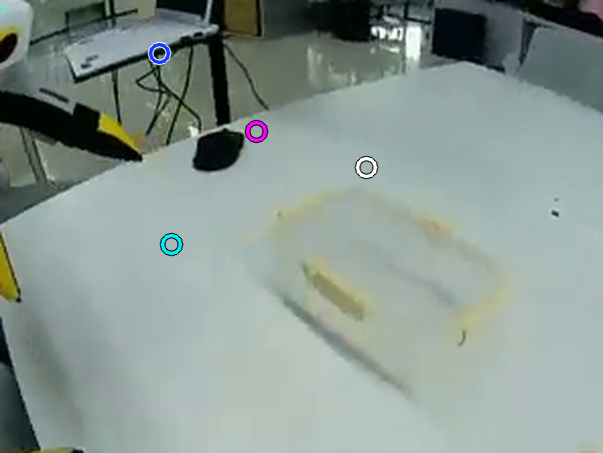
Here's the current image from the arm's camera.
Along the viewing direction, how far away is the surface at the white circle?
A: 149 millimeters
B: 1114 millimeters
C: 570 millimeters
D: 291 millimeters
C

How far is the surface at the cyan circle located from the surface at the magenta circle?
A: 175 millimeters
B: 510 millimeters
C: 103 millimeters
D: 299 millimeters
D

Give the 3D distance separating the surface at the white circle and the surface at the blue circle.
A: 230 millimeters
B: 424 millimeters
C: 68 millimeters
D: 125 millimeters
B

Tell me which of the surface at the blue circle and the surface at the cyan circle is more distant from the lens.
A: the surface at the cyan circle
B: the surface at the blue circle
B

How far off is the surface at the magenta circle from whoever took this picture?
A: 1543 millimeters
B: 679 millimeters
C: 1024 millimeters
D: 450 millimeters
B

